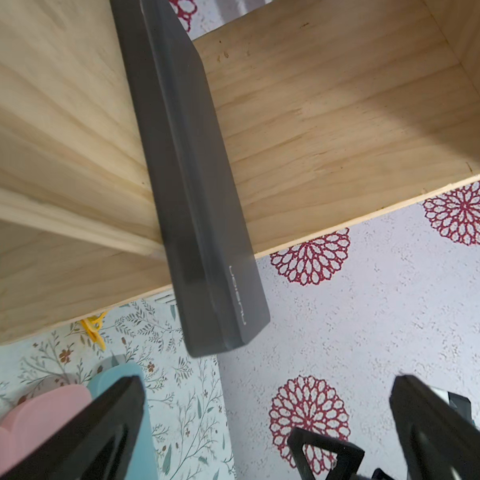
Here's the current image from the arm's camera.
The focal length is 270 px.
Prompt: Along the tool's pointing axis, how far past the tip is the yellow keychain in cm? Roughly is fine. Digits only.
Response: 17

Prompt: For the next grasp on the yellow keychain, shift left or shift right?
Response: left

